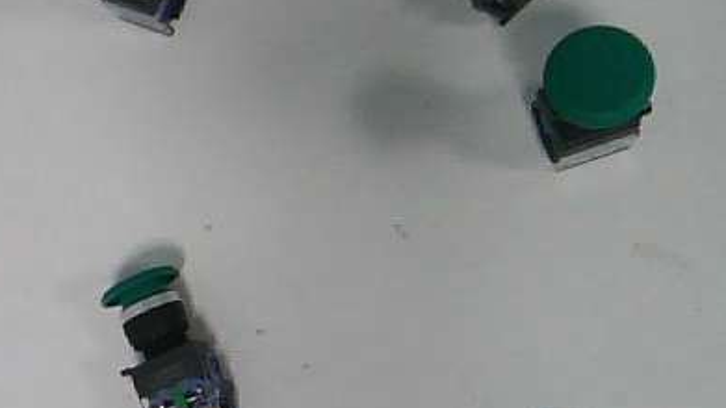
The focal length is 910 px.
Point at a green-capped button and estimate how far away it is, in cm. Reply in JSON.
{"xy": [600, 73], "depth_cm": 33.2}
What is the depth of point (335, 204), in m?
0.425
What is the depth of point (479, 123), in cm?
41.5
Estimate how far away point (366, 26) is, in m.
0.437
